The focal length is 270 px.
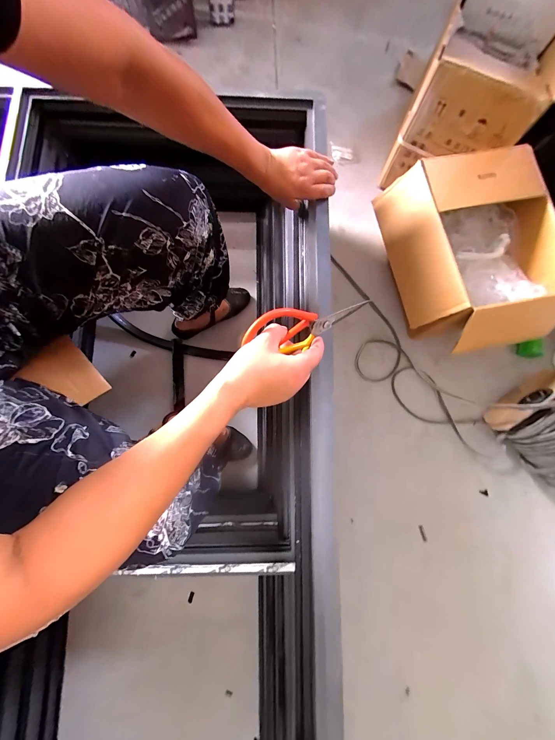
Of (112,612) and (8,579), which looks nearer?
(8,579)

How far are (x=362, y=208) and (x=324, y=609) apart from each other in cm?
108.5

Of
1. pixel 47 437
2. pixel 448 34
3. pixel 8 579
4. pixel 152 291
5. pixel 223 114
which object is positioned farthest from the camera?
pixel 448 34

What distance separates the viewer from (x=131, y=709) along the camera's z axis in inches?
26.43

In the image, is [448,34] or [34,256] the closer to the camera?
[34,256]

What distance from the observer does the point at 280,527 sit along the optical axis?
54.9 centimetres

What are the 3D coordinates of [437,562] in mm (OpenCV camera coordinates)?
(439, 528, 749)

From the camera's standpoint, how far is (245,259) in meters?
0.890

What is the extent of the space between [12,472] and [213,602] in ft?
2.330

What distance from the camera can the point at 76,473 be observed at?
0.911 feet

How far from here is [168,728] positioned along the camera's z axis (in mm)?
657

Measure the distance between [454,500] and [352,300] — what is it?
66.7cm

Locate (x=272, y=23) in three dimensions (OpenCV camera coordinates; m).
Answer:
(-0.020, -1.439, 1.131)

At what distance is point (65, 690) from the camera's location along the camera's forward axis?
0.666m

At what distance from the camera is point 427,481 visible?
814mm

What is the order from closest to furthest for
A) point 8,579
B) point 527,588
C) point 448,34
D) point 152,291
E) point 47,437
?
point 8,579 → point 47,437 → point 152,291 → point 448,34 → point 527,588

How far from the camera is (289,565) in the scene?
0.473 metres

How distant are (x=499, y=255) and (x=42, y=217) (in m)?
1.005

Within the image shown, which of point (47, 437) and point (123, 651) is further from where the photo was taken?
point (123, 651)

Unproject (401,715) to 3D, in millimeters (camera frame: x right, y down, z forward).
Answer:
(314, 876, 691)

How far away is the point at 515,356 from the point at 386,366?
448 millimetres

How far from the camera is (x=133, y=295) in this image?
0.462 meters

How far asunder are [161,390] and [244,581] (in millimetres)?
591
